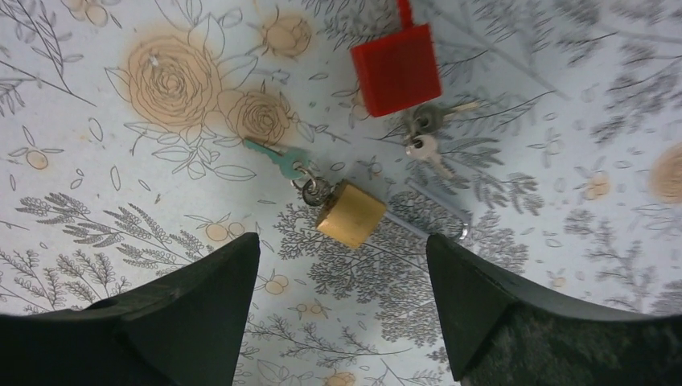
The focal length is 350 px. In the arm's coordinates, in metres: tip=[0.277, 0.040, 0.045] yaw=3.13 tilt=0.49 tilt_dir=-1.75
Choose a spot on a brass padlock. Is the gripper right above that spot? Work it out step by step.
Brass padlock: pixel (354, 211)
Going straight down, the gripper lands at: (338, 212)
Gap right in the picture ≈ 0.008 m
Gap up in the picture ≈ 0.001 m
Picture right, in the arm's axes = (cos(yaw), sin(yaw)) = (cos(3.13), sin(3.13)) = (-1.000, 0.012)
Picture up, in the arm's axes = (-sin(yaw), cos(yaw)) = (-0.012, -1.000)
Move = gap right · picture right + gap up · picture up = 0.008 · (-1.000, 0.012) + 0.001 · (-0.012, -1.000) = (-0.008, -0.001) m
Target = tip + move = (0.277, 0.040) + (-0.008, -0.001) = (0.269, 0.039) m
Length of the move = √((-0.008)² + (-0.001)²) = 0.008 m
Lined up (within 0.02 m)? 0.008 < 0.02, so yes
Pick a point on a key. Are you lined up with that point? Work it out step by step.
Key: pixel (422, 149)
Going straight down, the gripper lands at: (338, 212)
Gap right in the picture ≈ 0.044 m
Gap up in the picture ≈ 0.029 m
Picture right, in the arm's axes = (cos(yaw), sin(yaw)) = (cos(3.13), sin(3.13)) = (-1.000, 0.012)
Picture up, in the arm's axes = (-sin(yaw), cos(yaw)) = (-0.012, -1.000)
Move = gap right · picture right + gap up · picture up = 0.044 · (-1.000, 0.012) + 0.029 · (-0.012, -1.000) = (-0.044, -0.028) m
Target = tip + move = (0.277, 0.040) + (-0.044, -0.028) = (0.233, 0.012) m
Length of the move = √((-0.044)² + (-0.028)²) = 0.052 m
Lined up (within 0.02 m)? 0.052 ≥ 0.02, so no
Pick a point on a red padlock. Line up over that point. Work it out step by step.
Red padlock: pixel (394, 60)
Going straight down, the gripper lands at: (338, 212)
Gap right in the picture ≈ 0.024 m
Gap up in the picture ≈ 0.071 m
Picture right, in the arm's axes = (cos(yaw), sin(yaw)) = (cos(3.13), sin(3.13)) = (-1.000, 0.012)
Picture up, in the arm's axes = (-sin(yaw), cos(yaw)) = (-0.012, -1.000)
Move = gap right · picture right + gap up · picture up = 0.024 · (-1.000, 0.012) + 0.071 · (-0.012, -1.000) = (-0.025, -0.071) m
Target = tip + move = (0.277, 0.040) + (-0.025, -0.071) = (0.252, -0.031) m
Length of the move = √((-0.025)² + (-0.071)²) = 0.075 m
Lined up to begin with (within 0.02 m)? 0.075 ≥ 0.02, so no
